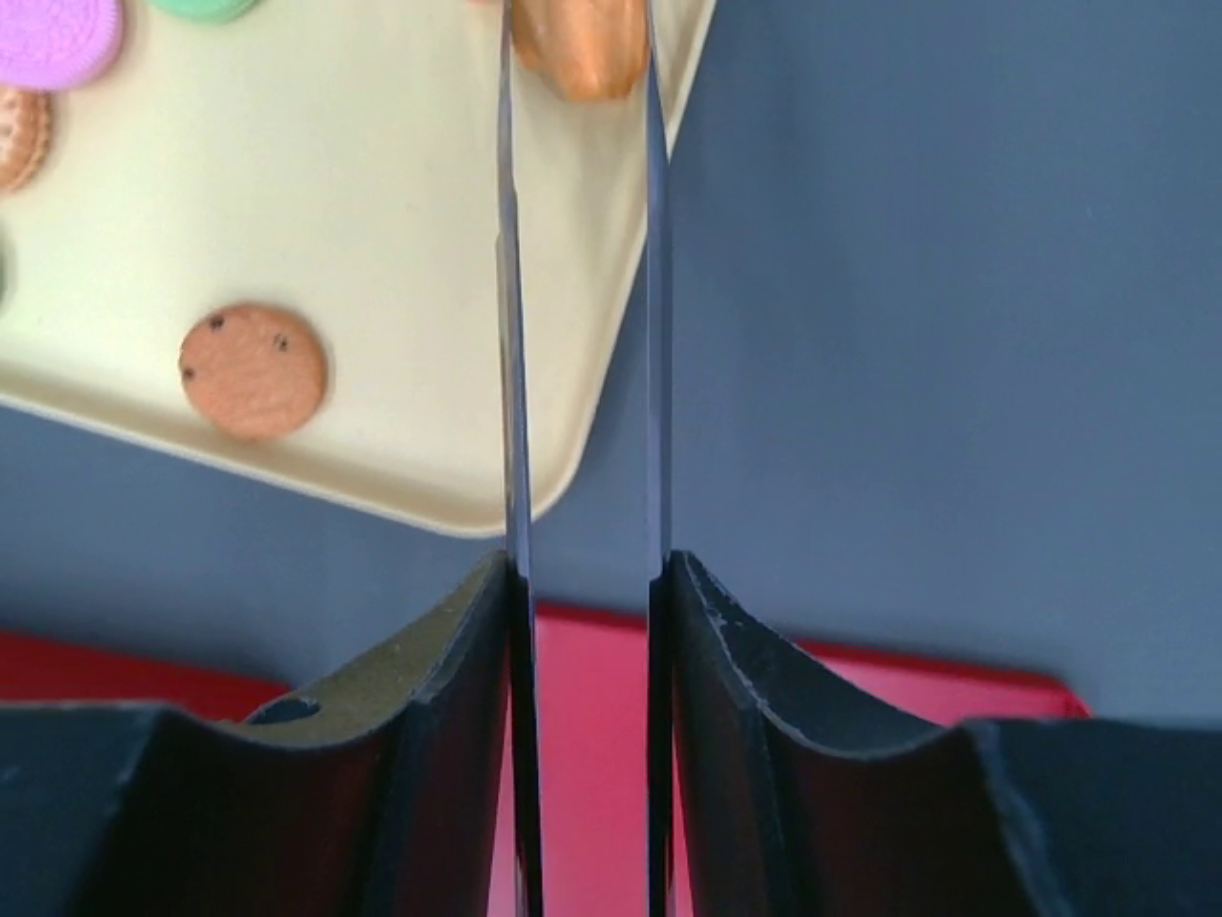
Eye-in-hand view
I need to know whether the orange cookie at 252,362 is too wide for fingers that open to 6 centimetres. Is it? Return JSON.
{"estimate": false}
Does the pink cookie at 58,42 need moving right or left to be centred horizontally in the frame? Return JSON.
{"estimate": "right"}
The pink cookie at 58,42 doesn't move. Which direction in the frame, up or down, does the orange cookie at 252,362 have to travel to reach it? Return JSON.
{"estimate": "up"}
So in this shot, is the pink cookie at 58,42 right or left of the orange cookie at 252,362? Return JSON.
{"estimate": "left"}
